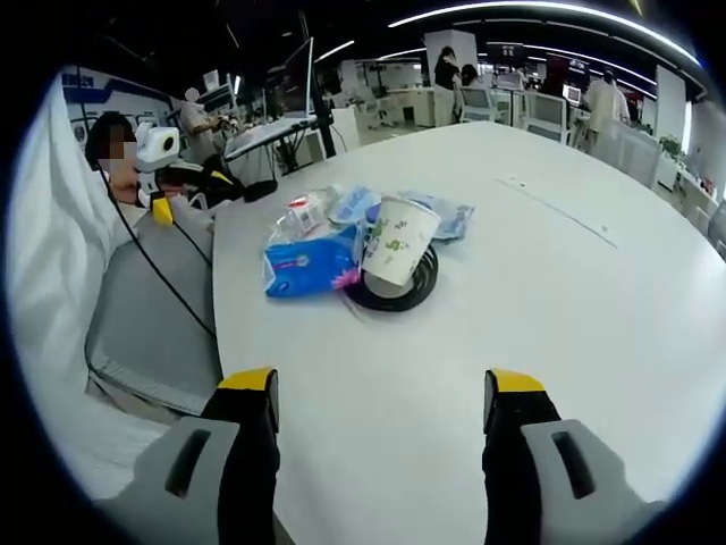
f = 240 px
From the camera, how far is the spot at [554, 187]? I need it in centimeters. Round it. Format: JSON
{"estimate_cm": 40}
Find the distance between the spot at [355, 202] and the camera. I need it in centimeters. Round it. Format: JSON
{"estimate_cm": 40}
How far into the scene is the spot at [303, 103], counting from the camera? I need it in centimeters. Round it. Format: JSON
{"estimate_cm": 54}
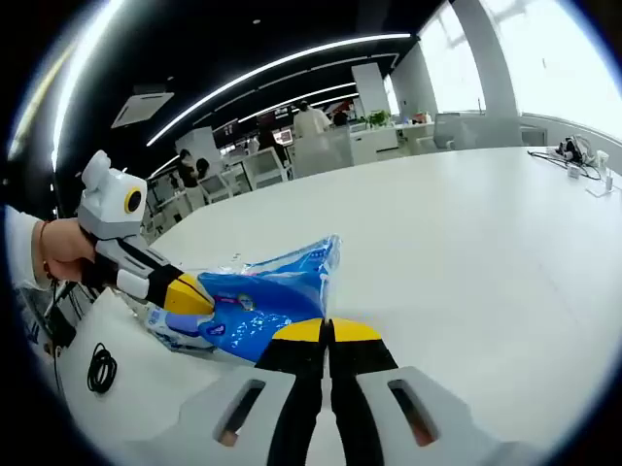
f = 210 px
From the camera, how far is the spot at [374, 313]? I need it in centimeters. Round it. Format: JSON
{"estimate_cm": 19}
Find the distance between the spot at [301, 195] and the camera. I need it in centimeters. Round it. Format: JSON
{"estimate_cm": 64}
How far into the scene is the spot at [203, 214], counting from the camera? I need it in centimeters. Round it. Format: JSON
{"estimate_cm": 87}
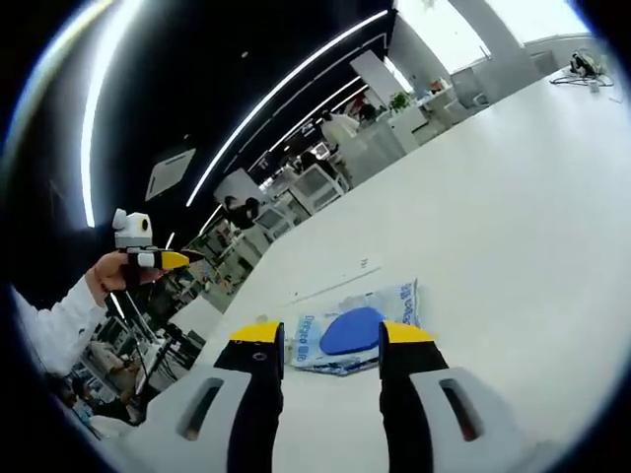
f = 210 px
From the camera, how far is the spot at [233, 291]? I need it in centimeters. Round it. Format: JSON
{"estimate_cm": 423}
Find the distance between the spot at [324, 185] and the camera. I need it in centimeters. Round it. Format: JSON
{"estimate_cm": 260}
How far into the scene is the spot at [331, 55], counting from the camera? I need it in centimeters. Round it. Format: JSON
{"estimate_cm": 355}
